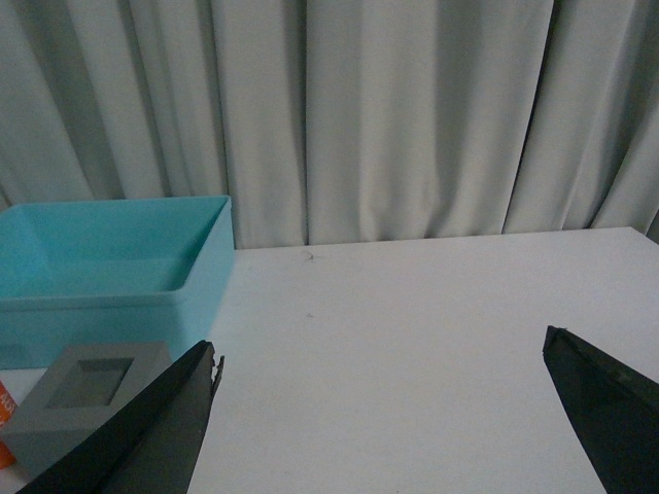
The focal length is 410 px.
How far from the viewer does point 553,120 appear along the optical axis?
55.8cm

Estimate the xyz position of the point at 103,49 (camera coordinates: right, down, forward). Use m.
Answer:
(-0.273, -0.243, 0.489)

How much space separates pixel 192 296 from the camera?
418 millimetres

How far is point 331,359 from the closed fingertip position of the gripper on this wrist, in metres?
0.37

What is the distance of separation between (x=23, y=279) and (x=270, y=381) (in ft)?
1.39

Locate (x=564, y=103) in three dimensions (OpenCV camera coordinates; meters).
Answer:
(0.314, -0.199, 0.543)

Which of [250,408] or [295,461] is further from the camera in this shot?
[250,408]

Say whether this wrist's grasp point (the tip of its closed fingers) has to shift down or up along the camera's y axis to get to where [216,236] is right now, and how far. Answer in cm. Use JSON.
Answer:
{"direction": "up", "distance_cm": 4.2}

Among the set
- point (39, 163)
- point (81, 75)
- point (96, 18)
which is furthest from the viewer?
point (39, 163)

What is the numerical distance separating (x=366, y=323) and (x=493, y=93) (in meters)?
0.34

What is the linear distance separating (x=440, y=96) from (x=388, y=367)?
36.8 cm

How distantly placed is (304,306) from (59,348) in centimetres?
27.8

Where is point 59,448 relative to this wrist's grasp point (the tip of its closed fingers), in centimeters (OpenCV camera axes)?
(-21.1, 12.5, 20.5)

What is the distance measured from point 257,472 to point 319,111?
16.49 inches

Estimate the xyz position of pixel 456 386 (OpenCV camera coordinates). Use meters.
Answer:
(0.130, 0.138, 0.418)

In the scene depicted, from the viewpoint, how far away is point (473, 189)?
0.63m

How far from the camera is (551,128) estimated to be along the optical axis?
564mm

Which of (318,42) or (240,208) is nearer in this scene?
(318,42)

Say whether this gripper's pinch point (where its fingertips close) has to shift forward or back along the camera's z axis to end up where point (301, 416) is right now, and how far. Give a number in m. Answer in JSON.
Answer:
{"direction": "forward", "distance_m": 0.293}

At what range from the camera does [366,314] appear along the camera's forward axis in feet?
1.70

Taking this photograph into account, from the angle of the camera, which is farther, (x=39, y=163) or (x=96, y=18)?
(x=39, y=163)

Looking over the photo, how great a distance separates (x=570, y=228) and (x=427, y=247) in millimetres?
258

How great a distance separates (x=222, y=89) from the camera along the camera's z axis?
0.51 meters

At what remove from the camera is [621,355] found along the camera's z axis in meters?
0.45

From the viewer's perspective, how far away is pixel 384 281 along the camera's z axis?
22.78 inches

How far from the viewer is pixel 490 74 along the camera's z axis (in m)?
0.52

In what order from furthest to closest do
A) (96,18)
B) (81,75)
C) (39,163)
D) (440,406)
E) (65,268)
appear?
(65,268), (39,163), (81,75), (96,18), (440,406)
